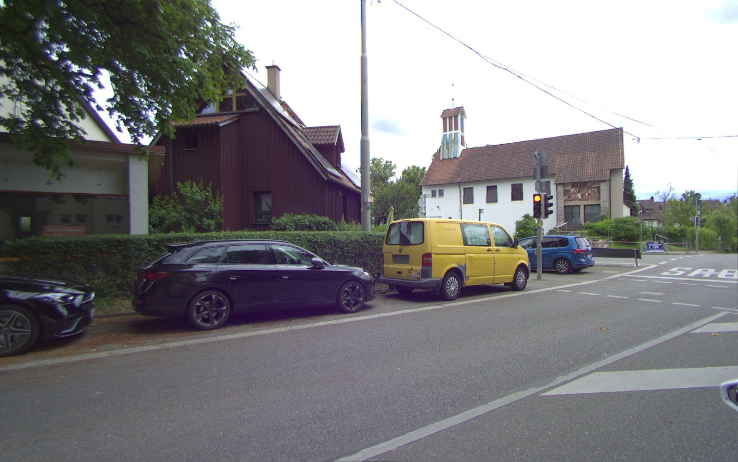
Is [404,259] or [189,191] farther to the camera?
[189,191]

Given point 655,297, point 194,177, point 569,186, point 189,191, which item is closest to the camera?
point 655,297

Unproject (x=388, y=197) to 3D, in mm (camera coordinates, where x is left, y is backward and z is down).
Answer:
(-922, -20868, -1920)

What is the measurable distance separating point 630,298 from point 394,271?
566 centimetres

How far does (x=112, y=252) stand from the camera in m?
7.72

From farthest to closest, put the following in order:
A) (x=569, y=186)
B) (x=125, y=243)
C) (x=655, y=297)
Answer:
(x=569, y=186) > (x=655, y=297) > (x=125, y=243)

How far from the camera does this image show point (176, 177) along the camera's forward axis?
1575cm

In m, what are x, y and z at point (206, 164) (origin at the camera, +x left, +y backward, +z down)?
(6.79, -15.50, -2.70)

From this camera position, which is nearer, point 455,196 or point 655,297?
point 655,297

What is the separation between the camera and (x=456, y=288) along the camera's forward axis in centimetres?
1042

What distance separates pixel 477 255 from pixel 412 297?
84.0 inches

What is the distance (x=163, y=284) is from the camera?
5.82 meters

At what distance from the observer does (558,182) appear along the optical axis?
44.8m

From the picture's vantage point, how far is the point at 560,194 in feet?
147

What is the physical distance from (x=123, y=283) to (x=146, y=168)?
284 inches

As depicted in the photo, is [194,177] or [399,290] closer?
[399,290]

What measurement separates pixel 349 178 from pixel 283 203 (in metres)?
5.67

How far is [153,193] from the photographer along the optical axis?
17.6 metres

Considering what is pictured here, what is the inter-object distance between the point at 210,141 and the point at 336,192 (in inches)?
227

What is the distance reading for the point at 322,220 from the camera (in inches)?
613

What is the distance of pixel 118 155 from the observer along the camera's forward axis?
39.1 ft

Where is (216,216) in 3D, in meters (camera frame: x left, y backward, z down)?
(5.97, -14.51, -0.63)

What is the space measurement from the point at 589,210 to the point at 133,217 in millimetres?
45821
